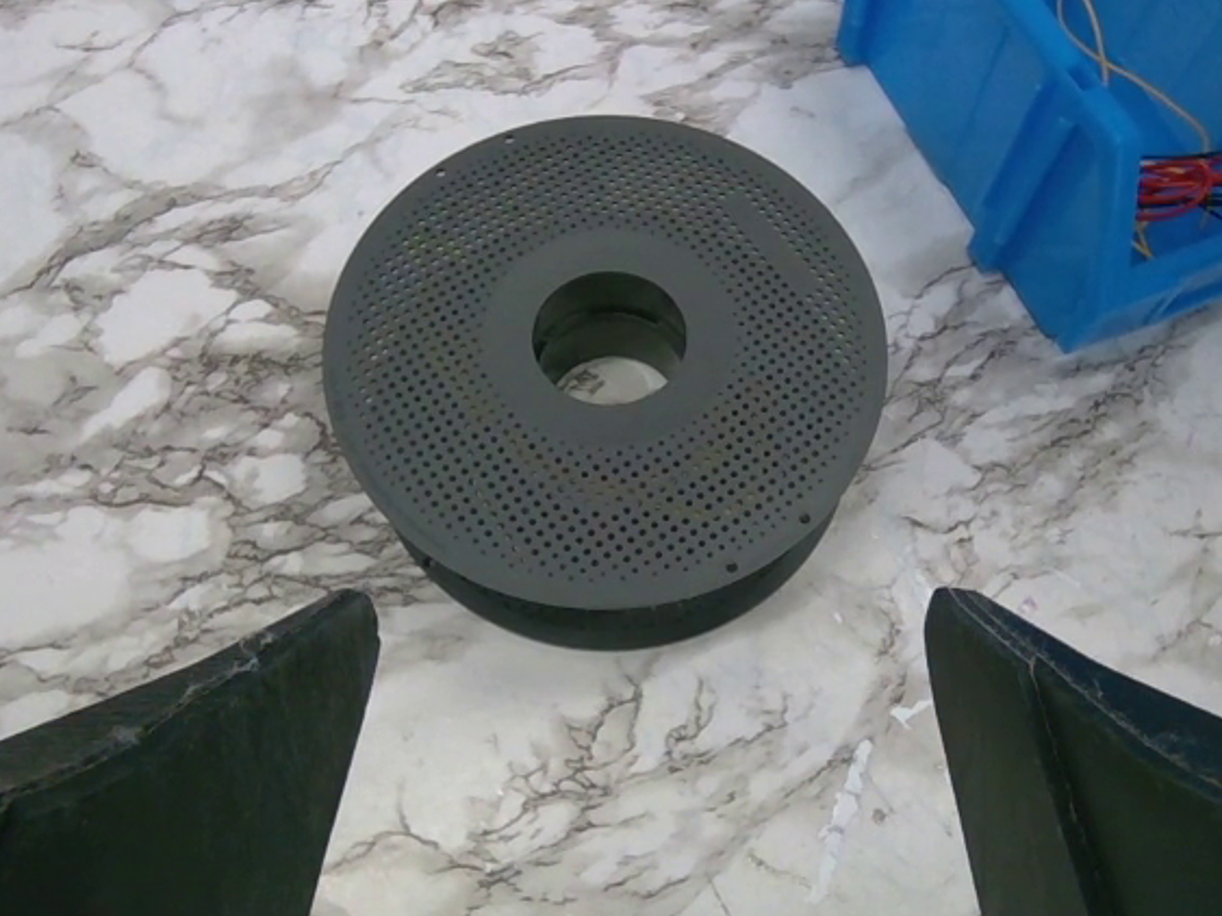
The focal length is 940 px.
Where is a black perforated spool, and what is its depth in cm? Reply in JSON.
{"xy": [606, 237], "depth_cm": 34.9}
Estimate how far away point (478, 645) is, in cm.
35.6
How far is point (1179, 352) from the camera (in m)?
0.425
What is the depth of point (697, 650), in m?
0.361
